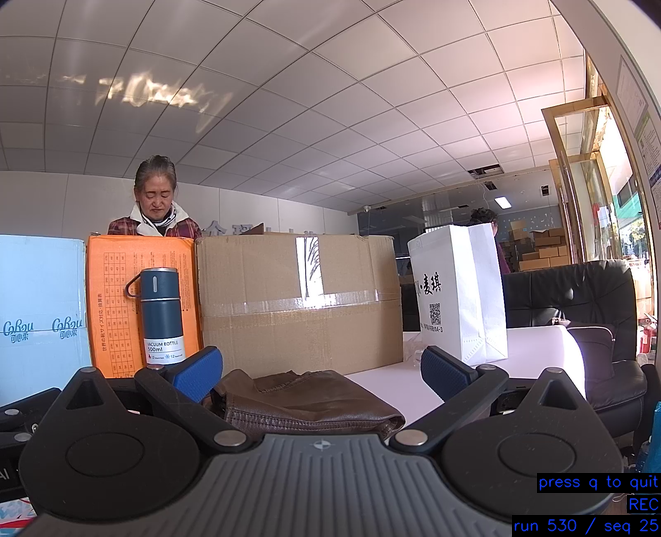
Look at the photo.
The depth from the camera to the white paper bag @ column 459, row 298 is 0.52 m.
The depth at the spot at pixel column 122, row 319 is 0.43 m.
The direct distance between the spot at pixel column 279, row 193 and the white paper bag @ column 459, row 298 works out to 4.88 m.
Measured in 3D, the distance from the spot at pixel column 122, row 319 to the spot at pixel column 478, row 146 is 4.37 m.
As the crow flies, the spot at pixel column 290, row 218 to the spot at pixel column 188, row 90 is 3.40 m.
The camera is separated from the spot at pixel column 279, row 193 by 5.09 m.
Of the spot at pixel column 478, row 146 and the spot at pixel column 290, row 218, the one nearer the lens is the spot at pixel column 478, row 146.
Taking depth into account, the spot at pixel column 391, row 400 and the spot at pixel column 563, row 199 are 4.05 m apart.
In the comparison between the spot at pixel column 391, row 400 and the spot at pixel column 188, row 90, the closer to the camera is the spot at pixel column 391, row 400.
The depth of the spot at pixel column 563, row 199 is 2.91 m.
